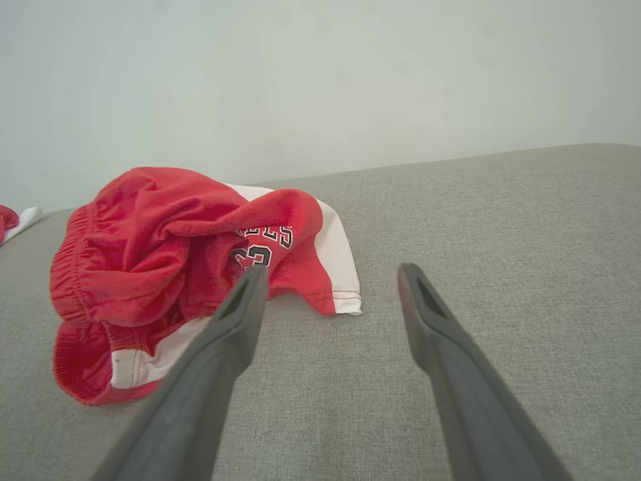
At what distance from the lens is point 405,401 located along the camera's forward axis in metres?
0.18

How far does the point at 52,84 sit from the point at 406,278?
0.79 m

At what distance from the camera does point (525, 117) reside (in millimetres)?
530

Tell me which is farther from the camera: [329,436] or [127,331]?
[127,331]

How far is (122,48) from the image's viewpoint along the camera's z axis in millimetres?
576

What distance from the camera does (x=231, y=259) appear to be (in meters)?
0.24

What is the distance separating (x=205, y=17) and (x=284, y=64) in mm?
132

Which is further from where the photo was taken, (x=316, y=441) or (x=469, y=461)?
(x=316, y=441)

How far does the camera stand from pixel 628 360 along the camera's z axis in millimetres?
171

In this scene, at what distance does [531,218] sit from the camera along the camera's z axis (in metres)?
0.29

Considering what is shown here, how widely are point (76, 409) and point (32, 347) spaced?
0.10 metres

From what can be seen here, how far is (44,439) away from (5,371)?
96 mm

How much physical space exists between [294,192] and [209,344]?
18.0cm

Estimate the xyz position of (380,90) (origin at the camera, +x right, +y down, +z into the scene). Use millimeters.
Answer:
(99, -246, 549)

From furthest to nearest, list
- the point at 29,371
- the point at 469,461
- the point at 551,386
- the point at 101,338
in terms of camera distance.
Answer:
the point at 29,371, the point at 101,338, the point at 551,386, the point at 469,461

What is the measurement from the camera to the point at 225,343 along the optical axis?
8.0 cm

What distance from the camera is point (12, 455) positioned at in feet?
0.71

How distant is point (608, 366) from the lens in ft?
0.56

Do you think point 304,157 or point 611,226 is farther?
point 304,157

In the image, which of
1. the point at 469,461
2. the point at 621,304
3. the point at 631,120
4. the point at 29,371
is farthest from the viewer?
the point at 631,120

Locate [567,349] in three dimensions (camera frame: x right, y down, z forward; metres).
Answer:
(0.152, 0.067, 0.184)

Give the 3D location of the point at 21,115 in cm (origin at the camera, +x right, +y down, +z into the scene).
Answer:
(-58.2, -24.2, 67.2)

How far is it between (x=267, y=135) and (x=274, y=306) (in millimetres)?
433
